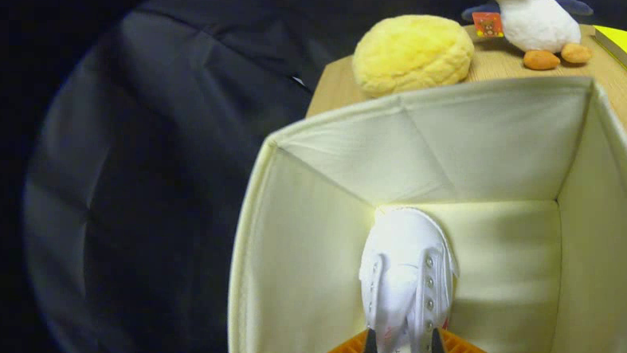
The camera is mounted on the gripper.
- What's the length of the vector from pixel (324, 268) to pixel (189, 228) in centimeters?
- 61.8 cm
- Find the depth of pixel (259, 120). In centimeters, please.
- 77.9 cm
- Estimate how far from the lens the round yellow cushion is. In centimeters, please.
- 24.8 cm
